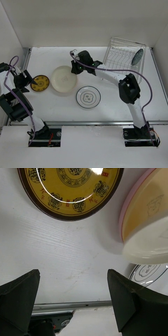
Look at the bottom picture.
[request] Is the tan-yellow plate near 147,198 on the left or right of the gripper as seen in the photo? Tell me briefly.
[reply] Right, as far as I can tell.
[request] my fingertips and the mustard plate near 69,189, less than 200mm apart? Answer yes or no.
[reply] yes
[request] What is the remaining forward travel for the fingers to reach the tan-yellow plate near 147,198 (millimeters)? No need to be exact. Tell me briefly.
[reply] About 171mm.
